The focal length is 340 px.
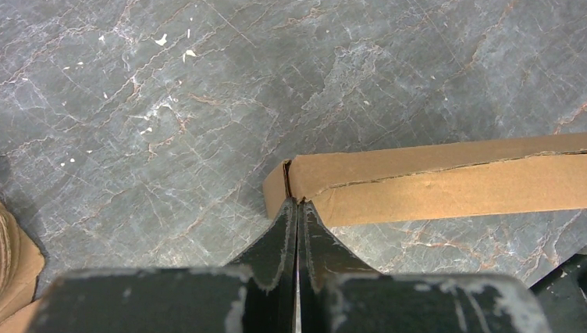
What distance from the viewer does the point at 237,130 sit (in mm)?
283

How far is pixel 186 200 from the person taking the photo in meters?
0.271

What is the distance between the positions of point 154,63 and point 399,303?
293mm

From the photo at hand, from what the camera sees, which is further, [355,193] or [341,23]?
[341,23]

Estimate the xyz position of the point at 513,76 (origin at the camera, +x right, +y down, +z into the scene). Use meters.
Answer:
(0.221, -0.090, 0.330)

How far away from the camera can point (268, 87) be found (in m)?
0.291

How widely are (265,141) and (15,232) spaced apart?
0.614ft

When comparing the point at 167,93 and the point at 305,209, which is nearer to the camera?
the point at 305,209

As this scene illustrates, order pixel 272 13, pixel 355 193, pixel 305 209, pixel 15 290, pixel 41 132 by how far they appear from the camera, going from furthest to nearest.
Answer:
pixel 272 13, pixel 41 132, pixel 15 290, pixel 355 193, pixel 305 209

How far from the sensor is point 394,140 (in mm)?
304

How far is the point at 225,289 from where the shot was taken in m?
0.033

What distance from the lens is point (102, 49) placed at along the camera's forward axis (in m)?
0.273

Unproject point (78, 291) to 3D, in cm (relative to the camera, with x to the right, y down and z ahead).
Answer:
(-2.1, 1.2, 3.3)

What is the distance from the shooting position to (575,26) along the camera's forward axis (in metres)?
0.350

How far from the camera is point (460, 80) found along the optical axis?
320 millimetres

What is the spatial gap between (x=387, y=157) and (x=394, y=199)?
0.066ft

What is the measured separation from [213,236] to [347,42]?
20.7 centimetres

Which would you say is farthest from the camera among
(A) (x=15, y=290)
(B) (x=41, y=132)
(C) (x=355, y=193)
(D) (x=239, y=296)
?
(B) (x=41, y=132)

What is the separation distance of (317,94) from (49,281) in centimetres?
25.3

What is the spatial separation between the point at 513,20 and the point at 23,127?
454mm

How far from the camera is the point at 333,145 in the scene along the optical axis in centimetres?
29.4

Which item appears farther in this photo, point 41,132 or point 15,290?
point 41,132

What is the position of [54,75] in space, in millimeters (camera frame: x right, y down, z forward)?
(-187, -71, 266)
